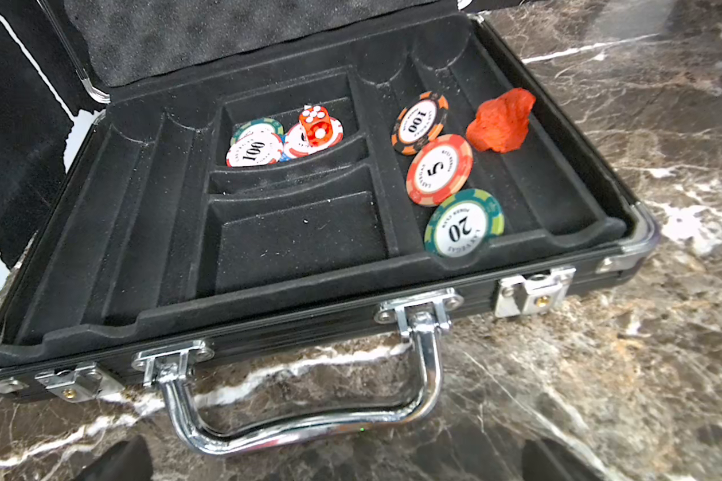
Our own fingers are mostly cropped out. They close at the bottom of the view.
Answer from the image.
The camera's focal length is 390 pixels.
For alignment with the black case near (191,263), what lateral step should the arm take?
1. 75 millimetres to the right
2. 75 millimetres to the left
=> 2
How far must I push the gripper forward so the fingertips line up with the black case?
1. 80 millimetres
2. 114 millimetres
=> 2
